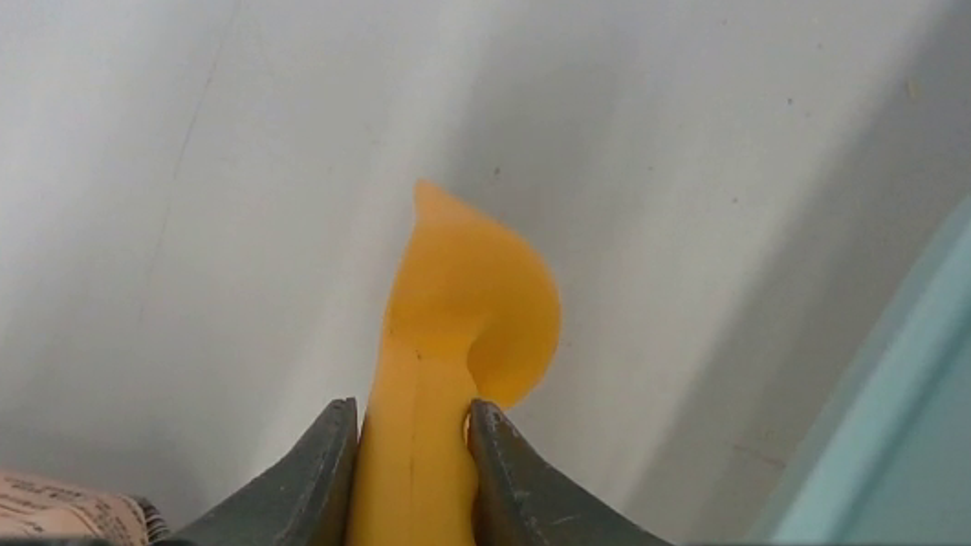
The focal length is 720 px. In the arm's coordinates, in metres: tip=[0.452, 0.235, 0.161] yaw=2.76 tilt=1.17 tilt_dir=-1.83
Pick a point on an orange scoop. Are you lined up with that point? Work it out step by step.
Orange scoop: at (471, 319)
Going straight down, the gripper lands at: (410, 409)
Gap right in the image ≈ 0.007 m
Gap up in the image ≈ 0.026 m
Image right, in the arm's axes = (cos(yaw), sin(yaw)) = (cos(2.76), sin(2.76)) = (-0.928, 0.372)
Image up, in the arm's axes = (-sin(yaw), cos(yaw)) = (-0.372, -0.928)
Move = gap right * image right + gap up * image up = 0.007 * (-0.928, 0.372) + 0.026 * (-0.372, -0.928) = (-0.016, -0.022) m
New position = tip + move = (0.452, 0.235) + (-0.016, -0.022) = (0.436, 0.213) m
Distance to move = sqrt((-0.016)^2 + (-0.022)^2) = 0.027 m
Lined up (within 0.02 m)? 0.027 >= 0.02, so no
